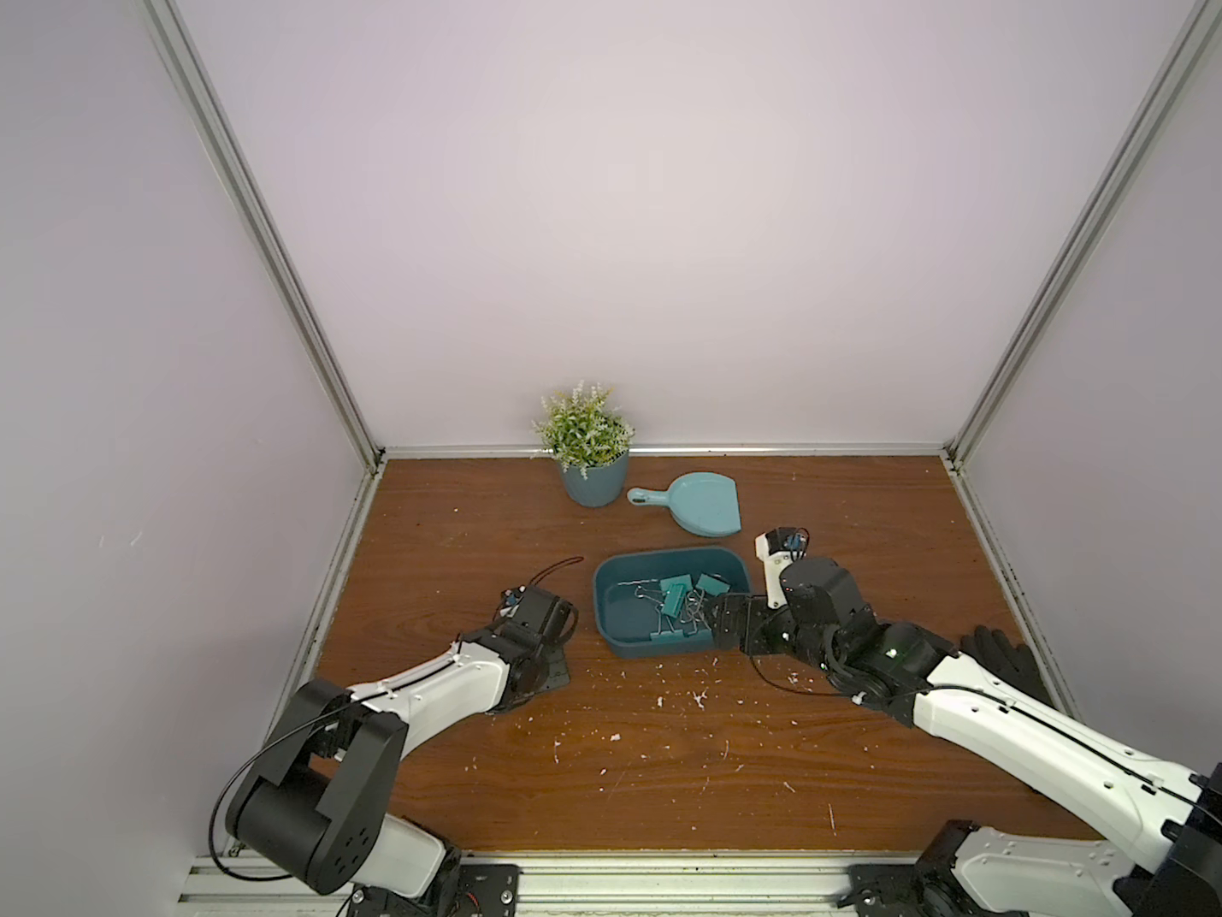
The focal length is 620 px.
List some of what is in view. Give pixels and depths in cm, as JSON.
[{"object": "potted green plant", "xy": [581, 428], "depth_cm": 102.9}]
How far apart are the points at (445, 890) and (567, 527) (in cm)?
60.2
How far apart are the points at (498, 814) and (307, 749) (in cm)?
39.6
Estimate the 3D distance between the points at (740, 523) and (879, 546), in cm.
24.7
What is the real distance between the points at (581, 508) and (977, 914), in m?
0.80
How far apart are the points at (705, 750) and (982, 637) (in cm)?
47.3
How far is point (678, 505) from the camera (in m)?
1.15
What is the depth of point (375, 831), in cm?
47.5
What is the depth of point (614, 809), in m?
0.82
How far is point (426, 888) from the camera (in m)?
0.64
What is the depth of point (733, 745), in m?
0.87
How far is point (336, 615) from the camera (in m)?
1.02
